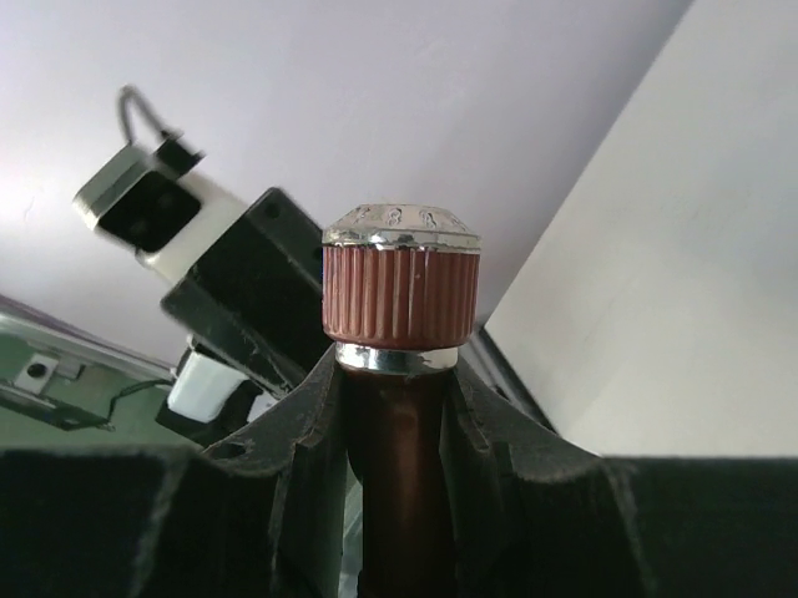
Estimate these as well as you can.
how wide the ribbed knob is? Tell me briefly. -> About 3.8 cm across.
